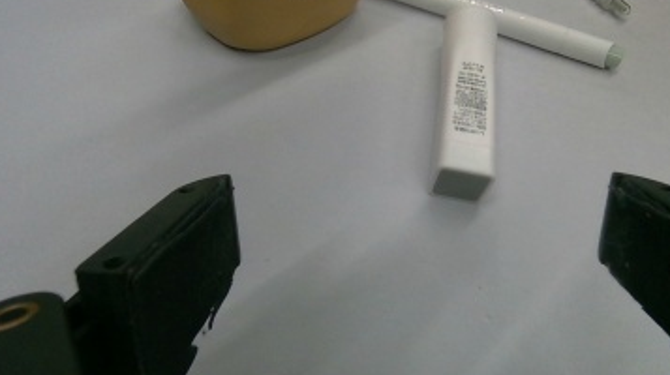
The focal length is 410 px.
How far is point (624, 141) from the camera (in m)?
0.176
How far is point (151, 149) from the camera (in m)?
0.150
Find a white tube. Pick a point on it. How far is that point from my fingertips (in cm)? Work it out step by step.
Where the fingertips would meet: pixel (410, 194), depth ≈ 11.4 cm
White tube: pixel (462, 175), depth ≈ 13.7 cm
Forward = object depth − fingertip depth = 13.7 − 11.4 = 2.3 cm
Right of the fingertips ≈ 1.9 cm
Down from the fingertips ≈ -0.5 cm
Total distance = √(forward² + right² + down²) = √(2.3² + 1.9² + (-0.5)²) = 3.0 cm
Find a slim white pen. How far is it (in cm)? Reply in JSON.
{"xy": [558, 40], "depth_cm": 19.7}
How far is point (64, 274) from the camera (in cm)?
12.2
